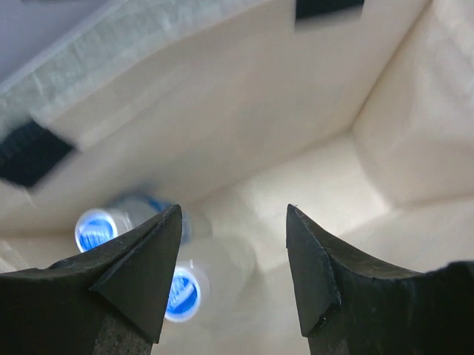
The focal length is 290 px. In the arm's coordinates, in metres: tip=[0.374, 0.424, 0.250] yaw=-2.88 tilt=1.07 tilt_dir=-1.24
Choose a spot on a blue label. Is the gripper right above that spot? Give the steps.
Blue label: at (183, 293)
Where the gripper would land: (264, 224)
Offset right in the picture ≈ -0.035 m
Offset up in the picture ≈ -0.047 m
Picture right, in the arm's axes = (cos(yaw), sin(yaw)) = (cos(-2.88), sin(-2.88)) = (-0.966, -0.259)
Picture up, in the arm's axes = (-sin(yaw), cos(yaw)) = (0.259, -0.966)
Move = offset right × picture right + offset up × picture up = -0.035 × (-0.966, -0.259) + (-0.047) × (0.259, -0.966) = (0.022, 0.054) m
New position = tip + move = (0.374, 0.424) + (0.022, 0.054) = (0.396, 0.478) m
Distance to move = √(0.022² + 0.054²) = 0.058 m
Lined up (within 0.02 m)? 0.058 ≥ 0.02, so no
